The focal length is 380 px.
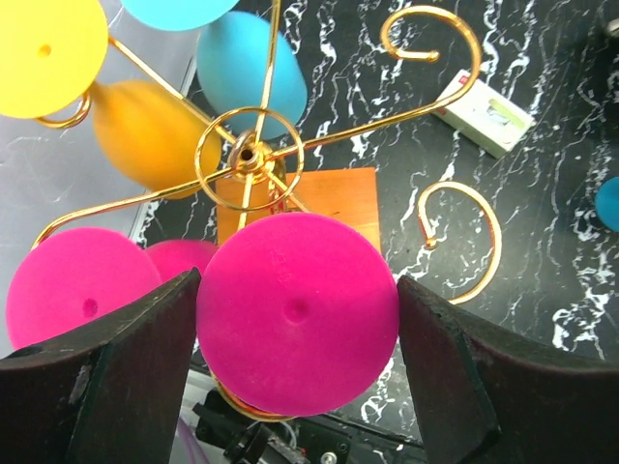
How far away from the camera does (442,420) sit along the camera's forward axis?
0.322ft

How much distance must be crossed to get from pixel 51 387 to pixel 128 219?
513 mm

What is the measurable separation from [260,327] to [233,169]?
0.268 ft

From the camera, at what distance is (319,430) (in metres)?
0.489

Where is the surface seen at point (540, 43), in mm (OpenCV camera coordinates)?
(323, -260, 508)

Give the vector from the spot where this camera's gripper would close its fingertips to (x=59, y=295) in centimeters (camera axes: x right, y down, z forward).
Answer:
(-11.1, 0.9, 2.5)

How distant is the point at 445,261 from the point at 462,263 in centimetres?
2.2

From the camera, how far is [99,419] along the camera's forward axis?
0.075 m

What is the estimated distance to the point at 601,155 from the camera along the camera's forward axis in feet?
1.606

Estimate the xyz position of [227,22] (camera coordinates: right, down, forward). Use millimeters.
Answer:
(-47, -135, 239)

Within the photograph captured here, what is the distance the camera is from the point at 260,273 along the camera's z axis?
0.441 ft

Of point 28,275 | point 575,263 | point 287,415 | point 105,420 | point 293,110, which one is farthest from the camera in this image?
point 575,263

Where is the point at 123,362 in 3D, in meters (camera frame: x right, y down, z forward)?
(-0.040, 0.029, 0.085)

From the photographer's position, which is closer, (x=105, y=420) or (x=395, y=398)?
(x=105, y=420)

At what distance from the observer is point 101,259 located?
0.173 metres

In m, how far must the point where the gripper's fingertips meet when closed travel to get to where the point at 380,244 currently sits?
0.368

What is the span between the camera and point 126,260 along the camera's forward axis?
172 mm

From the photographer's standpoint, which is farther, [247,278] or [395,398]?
[395,398]

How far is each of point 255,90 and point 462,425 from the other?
0.251 metres

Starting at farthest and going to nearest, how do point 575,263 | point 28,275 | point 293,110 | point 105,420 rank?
point 575,263 → point 293,110 → point 28,275 → point 105,420

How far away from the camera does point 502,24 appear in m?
0.515

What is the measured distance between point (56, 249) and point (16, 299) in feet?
0.096

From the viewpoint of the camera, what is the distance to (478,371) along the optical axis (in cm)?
7.9

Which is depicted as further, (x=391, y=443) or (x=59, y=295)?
(x=391, y=443)

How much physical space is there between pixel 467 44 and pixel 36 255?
55.9 centimetres

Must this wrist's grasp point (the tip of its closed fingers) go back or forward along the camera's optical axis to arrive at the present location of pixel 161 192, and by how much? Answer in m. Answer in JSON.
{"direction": "forward", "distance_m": 0.048}

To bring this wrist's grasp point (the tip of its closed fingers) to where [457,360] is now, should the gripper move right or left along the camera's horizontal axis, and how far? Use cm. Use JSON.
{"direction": "right", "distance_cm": 3.8}
